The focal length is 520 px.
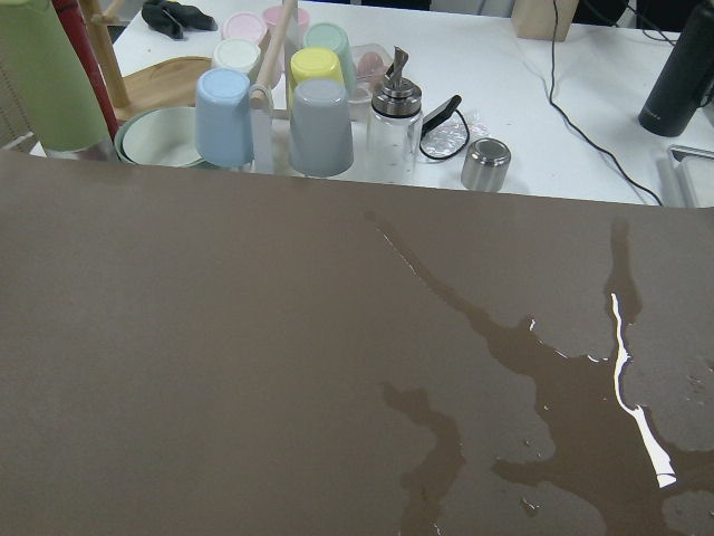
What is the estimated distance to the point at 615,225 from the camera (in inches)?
19.91

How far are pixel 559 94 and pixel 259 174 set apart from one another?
0.589m

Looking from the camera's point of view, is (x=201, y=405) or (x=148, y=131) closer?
(x=201, y=405)

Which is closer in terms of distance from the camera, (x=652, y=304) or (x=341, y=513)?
(x=341, y=513)

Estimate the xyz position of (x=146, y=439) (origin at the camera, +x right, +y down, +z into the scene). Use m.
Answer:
(-0.140, 0.112, 0.345)

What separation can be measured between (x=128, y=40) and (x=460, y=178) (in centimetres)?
63.1

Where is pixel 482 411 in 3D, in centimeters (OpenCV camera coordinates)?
(8.9, 10.1, 37.2)

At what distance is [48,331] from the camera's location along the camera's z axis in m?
0.393

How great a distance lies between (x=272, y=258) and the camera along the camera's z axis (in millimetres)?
453

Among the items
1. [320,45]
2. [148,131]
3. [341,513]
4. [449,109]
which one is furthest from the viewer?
[449,109]

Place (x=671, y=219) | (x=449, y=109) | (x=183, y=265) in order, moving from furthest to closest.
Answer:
(x=449, y=109) > (x=671, y=219) > (x=183, y=265)

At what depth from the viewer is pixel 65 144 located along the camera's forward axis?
0.550 meters

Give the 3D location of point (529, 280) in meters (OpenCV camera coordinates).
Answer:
(0.150, 0.009, 0.454)

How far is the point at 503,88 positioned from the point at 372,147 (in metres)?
0.422

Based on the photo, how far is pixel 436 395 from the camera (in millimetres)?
377

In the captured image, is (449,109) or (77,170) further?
(449,109)

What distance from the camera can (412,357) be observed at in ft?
1.303

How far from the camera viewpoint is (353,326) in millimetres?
412

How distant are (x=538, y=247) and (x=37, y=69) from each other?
505mm

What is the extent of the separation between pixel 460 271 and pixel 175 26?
2.422 ft

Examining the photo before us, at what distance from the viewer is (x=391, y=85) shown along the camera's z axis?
0.519 m

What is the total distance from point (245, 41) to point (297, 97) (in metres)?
0.118

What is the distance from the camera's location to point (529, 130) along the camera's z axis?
0.792m
